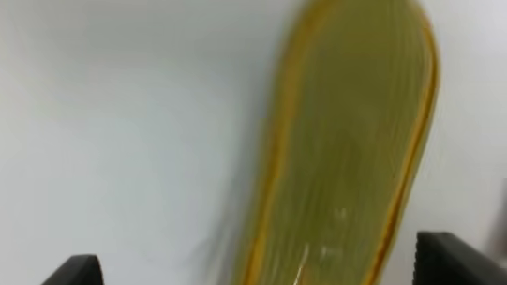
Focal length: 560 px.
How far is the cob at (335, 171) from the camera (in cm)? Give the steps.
True size ≈ 5.4 cm
Edges: (259, 150), (409, 193)
Size in pixels = √((409 - 259)² + (193 - 150)²) = 156 px
Distance = focal length × true size / size in pixels = 560 × 5.4 / 156 = 19.4 cm
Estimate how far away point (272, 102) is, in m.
0.20
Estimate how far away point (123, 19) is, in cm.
20.4
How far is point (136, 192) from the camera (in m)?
0.22
